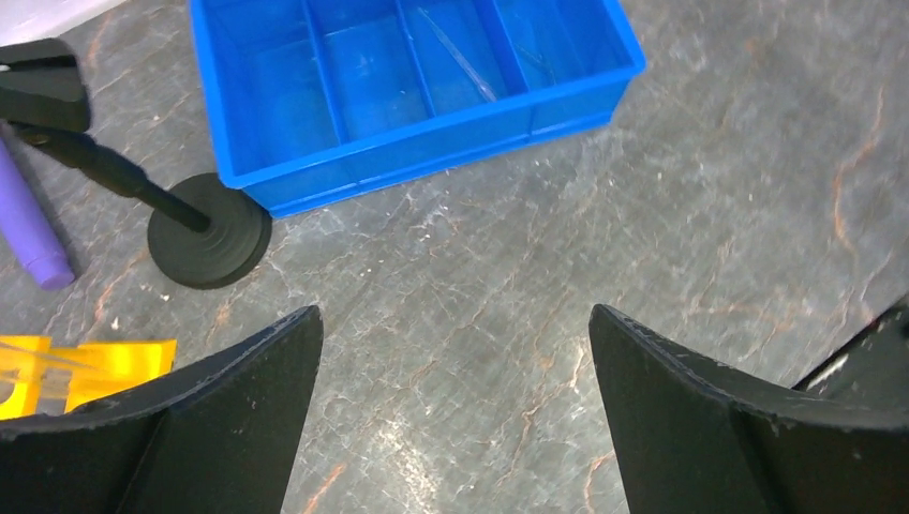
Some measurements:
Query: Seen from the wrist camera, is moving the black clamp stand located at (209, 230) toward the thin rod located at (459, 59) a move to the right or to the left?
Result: Right.
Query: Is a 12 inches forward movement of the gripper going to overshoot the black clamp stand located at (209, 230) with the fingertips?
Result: Yes.
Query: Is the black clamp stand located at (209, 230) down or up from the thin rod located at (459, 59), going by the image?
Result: Down.
